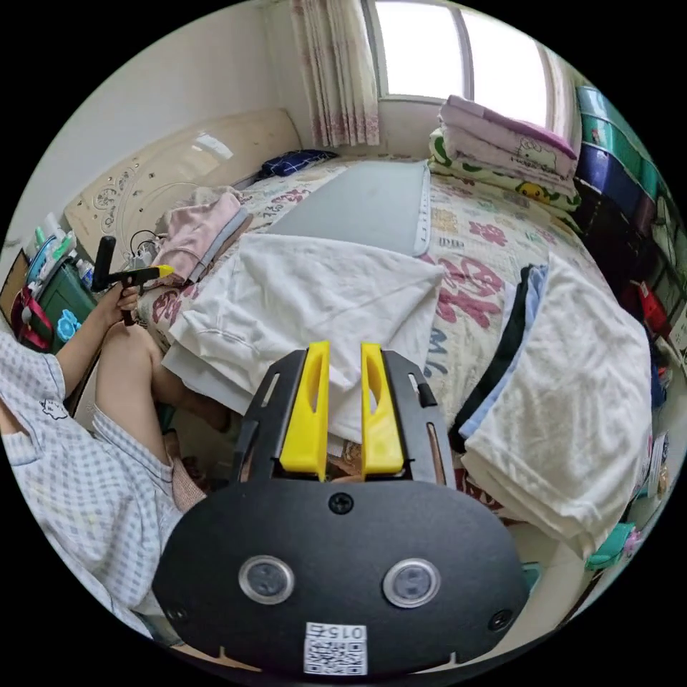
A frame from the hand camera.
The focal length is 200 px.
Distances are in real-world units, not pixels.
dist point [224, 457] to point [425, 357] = 130.7 cm
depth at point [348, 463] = 35.4 cm
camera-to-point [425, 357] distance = 44.2 cm
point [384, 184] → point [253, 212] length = 88.9 cm
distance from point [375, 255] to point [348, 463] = 55.0 cm
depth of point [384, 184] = 105.7 cm
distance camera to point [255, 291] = 57.0 cm
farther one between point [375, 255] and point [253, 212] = point [253, 212]
